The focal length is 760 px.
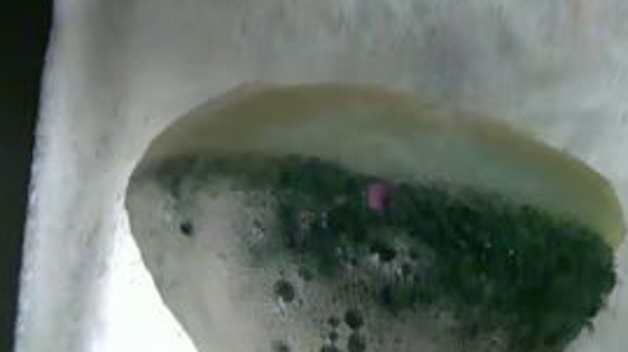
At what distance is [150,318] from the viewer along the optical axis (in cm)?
20.4

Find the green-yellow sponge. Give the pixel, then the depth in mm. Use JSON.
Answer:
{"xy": [377, 229], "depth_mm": 68}

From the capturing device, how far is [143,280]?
0.202m

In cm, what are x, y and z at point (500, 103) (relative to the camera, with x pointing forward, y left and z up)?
(16.8, -4.2, 1.6)

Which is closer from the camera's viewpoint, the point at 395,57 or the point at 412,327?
the point at 412,327

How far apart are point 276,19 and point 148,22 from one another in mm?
33

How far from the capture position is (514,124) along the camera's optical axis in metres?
0.168

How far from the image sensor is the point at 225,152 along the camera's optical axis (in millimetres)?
78

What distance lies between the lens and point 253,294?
72 millimetres

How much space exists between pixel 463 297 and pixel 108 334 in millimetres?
160

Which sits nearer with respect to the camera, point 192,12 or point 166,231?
point 166,231

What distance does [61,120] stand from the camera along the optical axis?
20.0 cm

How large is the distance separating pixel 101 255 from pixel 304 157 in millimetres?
143

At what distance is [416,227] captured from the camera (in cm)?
6.8

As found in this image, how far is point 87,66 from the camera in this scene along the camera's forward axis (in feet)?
0.638

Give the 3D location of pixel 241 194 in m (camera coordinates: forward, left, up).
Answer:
(0.074, 0.007, -0.002)

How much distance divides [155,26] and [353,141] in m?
0.124

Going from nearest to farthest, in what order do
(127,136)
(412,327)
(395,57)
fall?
(412,327) → (395,57) → (127,136)
